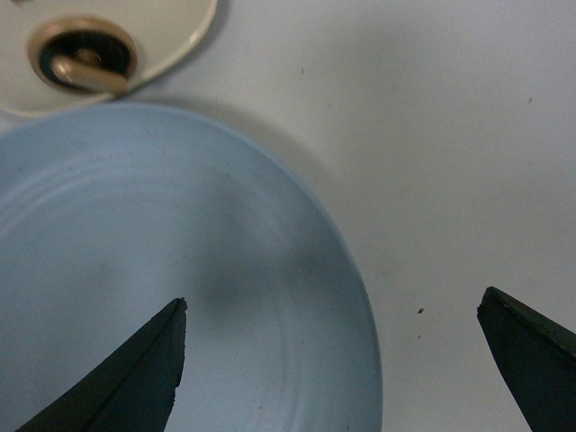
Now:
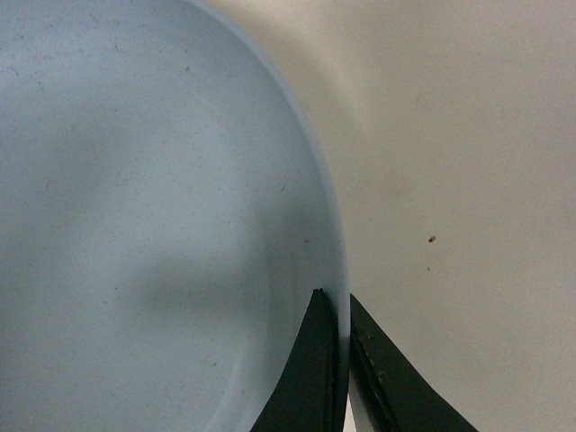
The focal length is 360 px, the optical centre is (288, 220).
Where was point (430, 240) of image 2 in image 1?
[419, 312]
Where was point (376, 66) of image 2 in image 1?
[366, 165]
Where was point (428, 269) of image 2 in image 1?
[419, 336]
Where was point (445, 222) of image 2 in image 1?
[431, 295]
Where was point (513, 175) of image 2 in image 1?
[484, 254]
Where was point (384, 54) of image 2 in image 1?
[372, 155]
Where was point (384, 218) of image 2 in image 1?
[380, 294]
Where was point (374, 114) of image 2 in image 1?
[367, 206]
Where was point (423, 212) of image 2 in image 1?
[412, 288]
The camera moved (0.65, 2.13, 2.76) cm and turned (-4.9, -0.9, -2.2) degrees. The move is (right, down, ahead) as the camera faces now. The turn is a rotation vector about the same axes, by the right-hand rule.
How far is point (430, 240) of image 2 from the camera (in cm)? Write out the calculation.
In image 1: (419, 312)
Lens distortion: small
With the camera's turn undone = (419, 312) rotated by (4.9, 0.9, 2.2) degrees = (420, 285)
Disparity in y = 285 - 240 = 45 px
Pixels from centre = 285 - 220 = 65 px
Depth = (focal length * move down - pixels from centre * move ahead) / disparity = (360 * 2.13 - 65 * 2.76) / 45 = (766.8 - 179.4) / 45 = 587.4 / 45 = 13.1 cm
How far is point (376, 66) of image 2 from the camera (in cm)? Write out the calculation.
In image 1: (366, 165)
Lens distortion: small
With the camera's turn undone = (366, 165) rotated by (4.9, 0.9, 2.2) degrees = (376, 136)
Disparity in y = 136 - 66 = 70 px
Pixels from centre = 136 - 220 = -84 px
Depth = (focal length * move down - pixels from centre * move ahead) / disparity = (360 * 2.13 - (-84) * 2.76) / 70 = (766.8 - (-231.84)) / 70 = 998.64 / 70 = 14.3 cm
